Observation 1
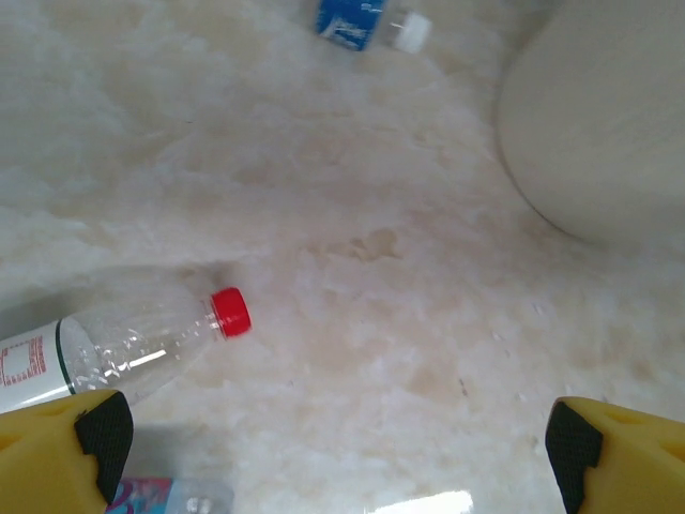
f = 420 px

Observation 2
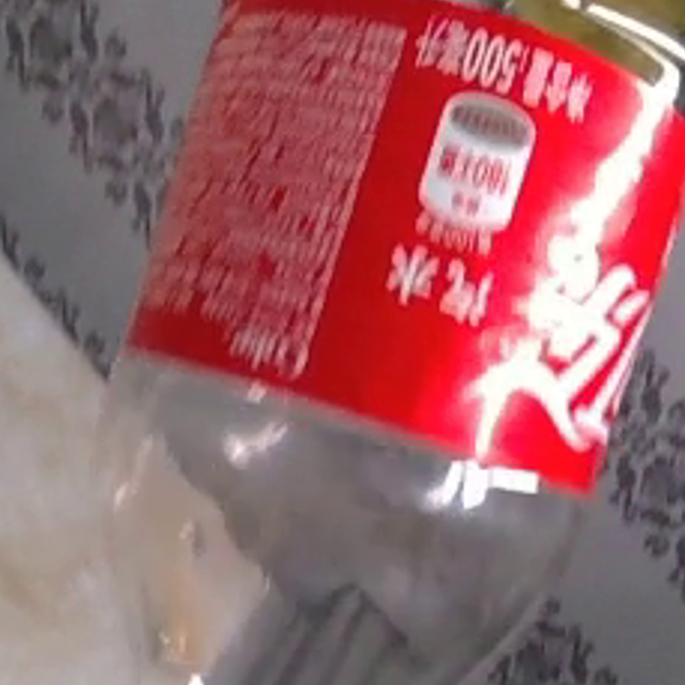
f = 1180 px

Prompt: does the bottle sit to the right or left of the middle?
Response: right

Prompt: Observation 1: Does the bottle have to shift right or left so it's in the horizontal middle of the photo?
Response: right

